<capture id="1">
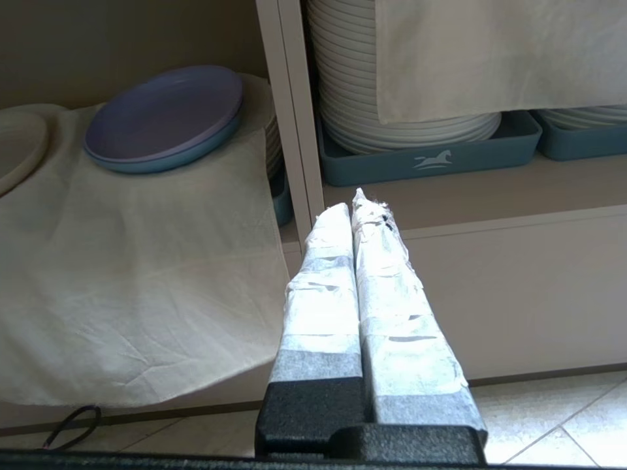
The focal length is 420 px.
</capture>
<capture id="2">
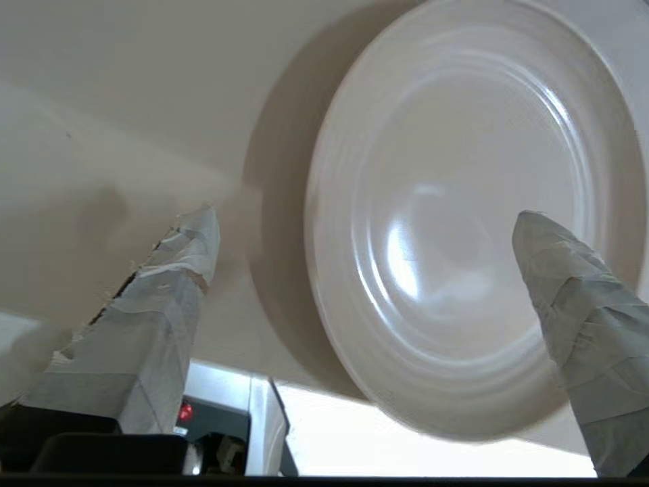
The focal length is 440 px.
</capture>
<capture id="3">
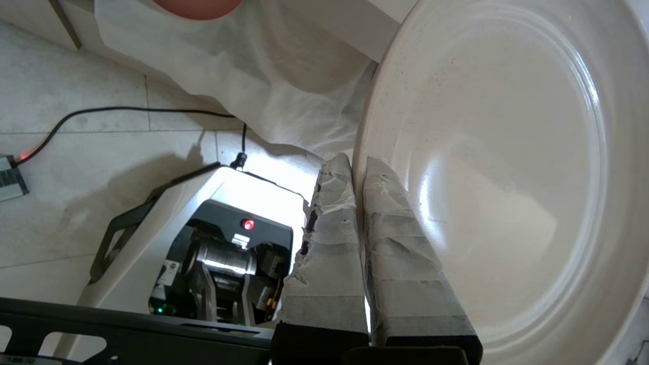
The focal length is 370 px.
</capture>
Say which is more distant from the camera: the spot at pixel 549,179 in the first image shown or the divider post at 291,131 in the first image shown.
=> spot at pixel 549,179 in the first image shown
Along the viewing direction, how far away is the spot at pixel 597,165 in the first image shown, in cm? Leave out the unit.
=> 48.4
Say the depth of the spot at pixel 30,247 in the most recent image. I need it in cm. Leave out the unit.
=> 92.5
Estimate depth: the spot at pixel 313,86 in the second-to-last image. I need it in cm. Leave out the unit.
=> 18.1
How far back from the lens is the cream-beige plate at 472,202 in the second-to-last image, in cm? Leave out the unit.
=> 21.9
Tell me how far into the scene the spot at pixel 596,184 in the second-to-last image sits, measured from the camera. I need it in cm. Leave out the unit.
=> 25.2
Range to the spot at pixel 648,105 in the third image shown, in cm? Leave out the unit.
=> 18.1
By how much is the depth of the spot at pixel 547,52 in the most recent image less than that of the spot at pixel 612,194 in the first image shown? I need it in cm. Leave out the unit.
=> 27.1
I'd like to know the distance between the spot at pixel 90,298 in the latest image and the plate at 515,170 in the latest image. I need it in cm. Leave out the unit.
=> 90.7
